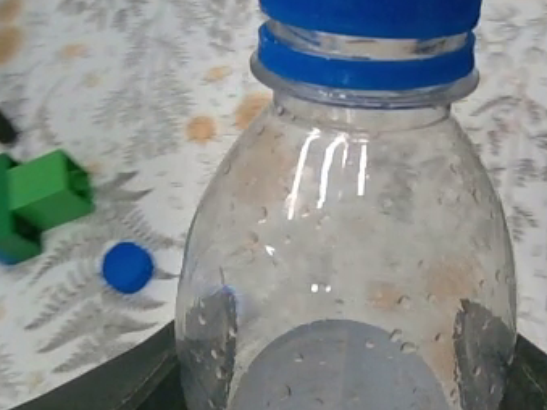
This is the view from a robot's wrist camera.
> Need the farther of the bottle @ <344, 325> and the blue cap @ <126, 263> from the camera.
The blue cap
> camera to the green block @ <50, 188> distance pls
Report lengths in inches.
15.2 in
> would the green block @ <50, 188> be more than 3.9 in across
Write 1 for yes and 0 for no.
0
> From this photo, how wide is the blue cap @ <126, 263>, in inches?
1.2 in
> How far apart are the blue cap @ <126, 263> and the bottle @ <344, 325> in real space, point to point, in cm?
32.1 cm
